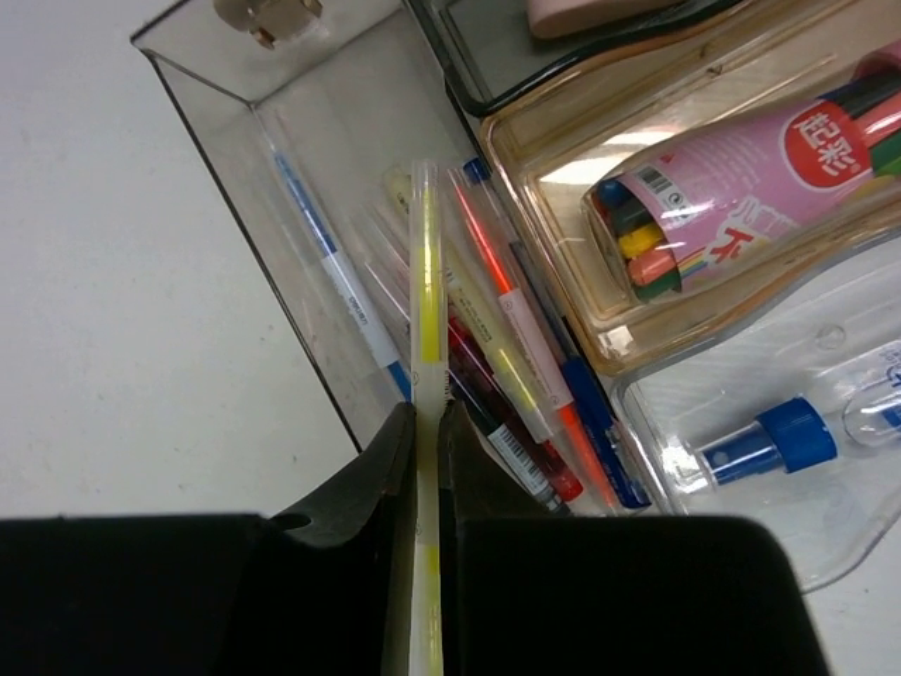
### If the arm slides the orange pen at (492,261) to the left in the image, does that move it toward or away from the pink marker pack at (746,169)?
away from

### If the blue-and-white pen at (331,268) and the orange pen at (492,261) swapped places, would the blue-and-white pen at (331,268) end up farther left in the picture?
no

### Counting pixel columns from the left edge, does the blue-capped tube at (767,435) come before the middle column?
no

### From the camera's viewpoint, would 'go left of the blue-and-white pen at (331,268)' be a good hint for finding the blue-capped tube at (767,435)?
no

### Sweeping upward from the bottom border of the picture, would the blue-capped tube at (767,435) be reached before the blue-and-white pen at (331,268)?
yes

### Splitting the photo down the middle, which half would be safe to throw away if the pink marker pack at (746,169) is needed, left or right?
left

